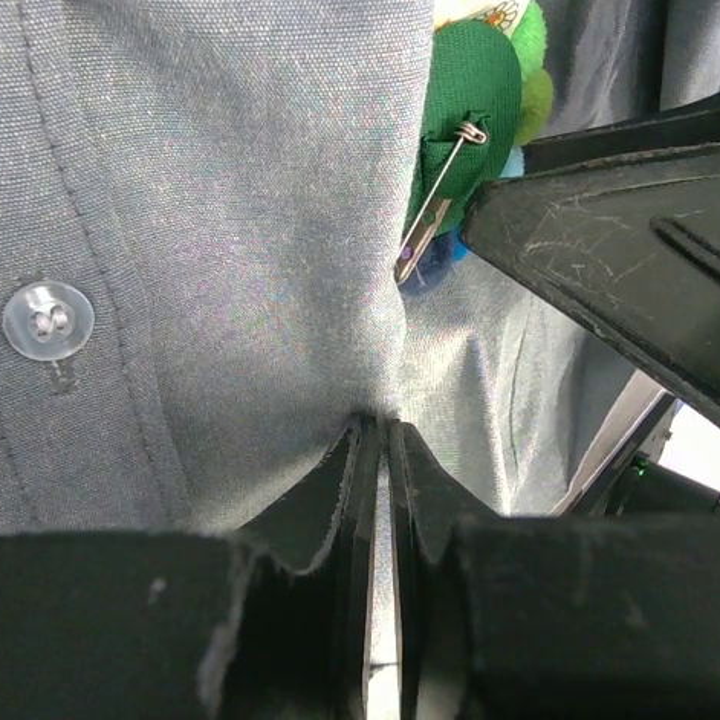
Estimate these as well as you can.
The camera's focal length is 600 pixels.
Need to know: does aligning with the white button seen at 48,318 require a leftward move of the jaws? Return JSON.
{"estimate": true}
